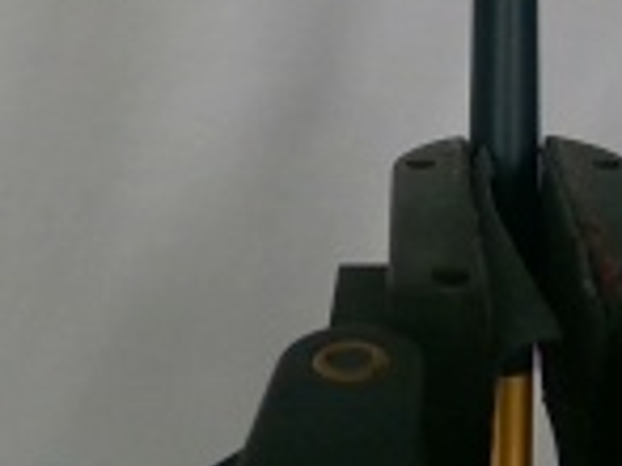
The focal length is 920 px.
The spot at (23, 277) closer than the spot at (454, 332)? Answer yes or no. No.
What's the distance to the spot at (90, 349) from the camera position, in millimetres? The distance between the camera and the spot at (90, 349) comes out to 174 mm.
distance camera the spot at (65, 256)
Give it in millimetres. The camera is separated from the spot at (65, 256) by 171 mm.
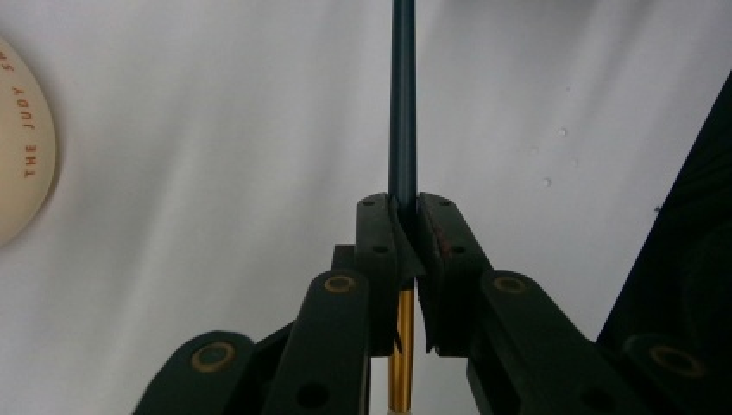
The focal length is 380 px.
What's the distance to the spot at (45, 274) from the camera position, in millimetres? The distance between the camera and the spot at (45, 274) comes out to 163 mm.
distance camera the spot at (225, 248)
Give it in millimetres. The camera is separated from the spot at (225, 248) by 165 mm.
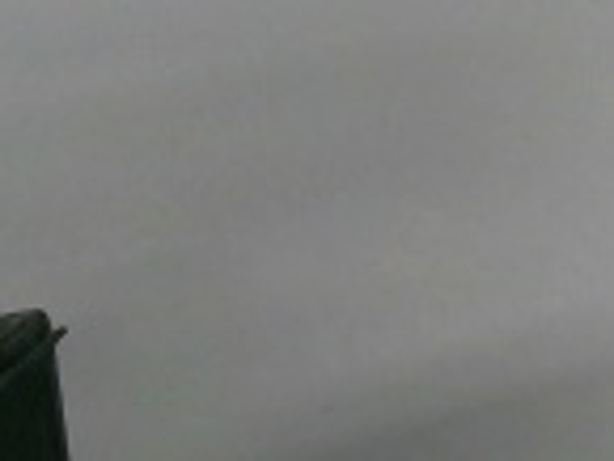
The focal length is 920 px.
What's the distance to the spot at (603, 255) from the camera position, in millimetres? The distance between the camera and the spot at (603, 255) comes out to 139 mm.
distance camera the spot at (594, 162)
Give it in millimetres. The camera is separated from the spot at (594, 162) by 144 mm.
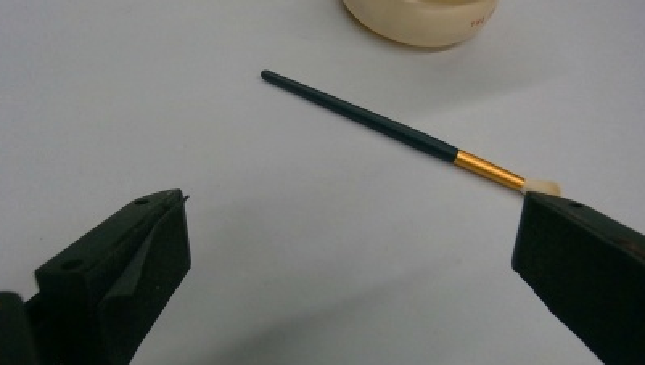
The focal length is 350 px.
What's the distance to the spot at (449, 203) from the camera position, in millimetres? The distance between the camera and the spot at (449, 203) comes out to 167 mm.
distance camera the spot at (119, 108)
Give it in millimetres. The camera is separated from the spot at (119, 108) by 164 mm.
